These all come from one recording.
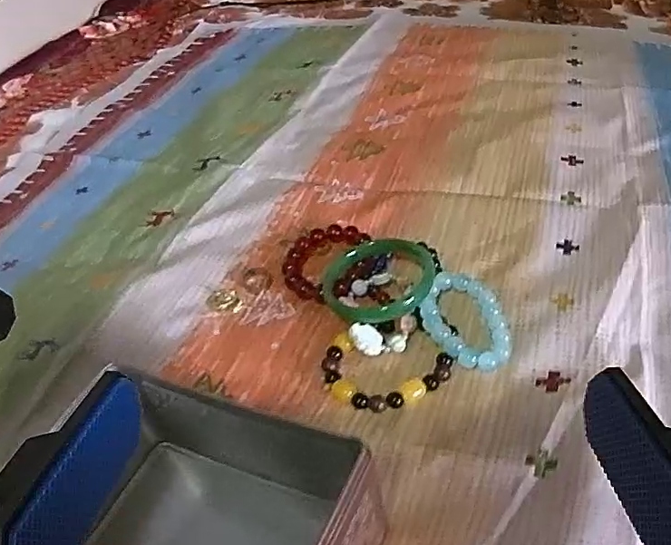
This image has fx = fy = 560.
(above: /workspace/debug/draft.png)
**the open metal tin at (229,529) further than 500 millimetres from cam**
No

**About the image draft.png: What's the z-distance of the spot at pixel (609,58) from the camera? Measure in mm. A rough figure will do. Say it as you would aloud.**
Five hundred ninety-five millimetres

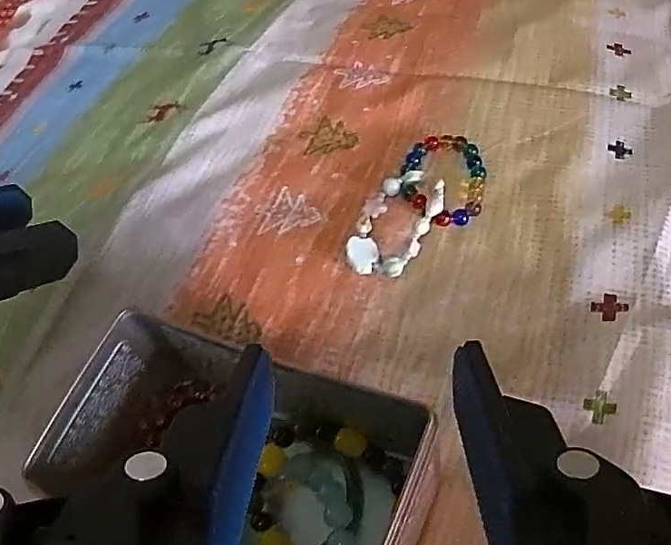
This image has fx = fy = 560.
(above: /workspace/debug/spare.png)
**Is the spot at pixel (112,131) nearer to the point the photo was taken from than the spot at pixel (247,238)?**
No

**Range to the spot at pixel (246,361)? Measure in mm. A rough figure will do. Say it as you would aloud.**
One hundred sixteen millimetres

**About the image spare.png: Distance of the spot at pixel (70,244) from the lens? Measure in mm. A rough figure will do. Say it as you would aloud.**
One hundred fifty-six millimetres

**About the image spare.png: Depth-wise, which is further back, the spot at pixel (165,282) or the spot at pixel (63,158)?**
The spot at pixel (63,158)

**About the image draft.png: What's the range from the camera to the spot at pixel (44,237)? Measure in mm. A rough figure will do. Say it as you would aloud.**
Four hundred eighty-one millimetres

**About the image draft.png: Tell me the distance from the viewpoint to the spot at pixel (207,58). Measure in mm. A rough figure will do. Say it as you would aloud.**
Seven hundred eighty millimetres

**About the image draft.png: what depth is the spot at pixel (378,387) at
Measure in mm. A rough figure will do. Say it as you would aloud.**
Three hundred thirteen millimetres

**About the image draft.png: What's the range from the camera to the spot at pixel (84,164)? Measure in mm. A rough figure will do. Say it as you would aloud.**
Five hundred eighty-one millimetres

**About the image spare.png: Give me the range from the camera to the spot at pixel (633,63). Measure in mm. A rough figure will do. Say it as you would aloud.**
Three hundred fifty-six millimetres

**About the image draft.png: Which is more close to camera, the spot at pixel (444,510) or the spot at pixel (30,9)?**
The spot at pixel (444,510)

